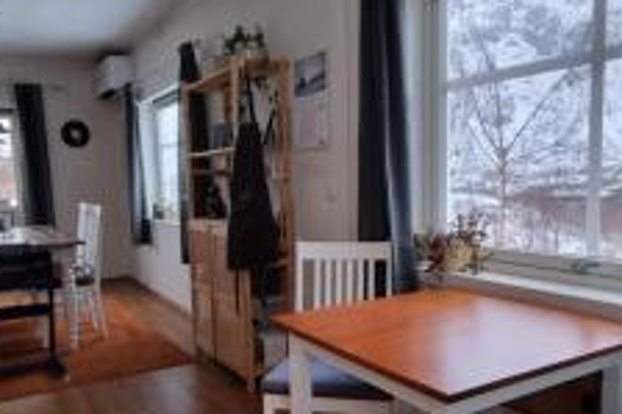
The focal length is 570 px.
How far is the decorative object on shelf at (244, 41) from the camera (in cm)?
309.6
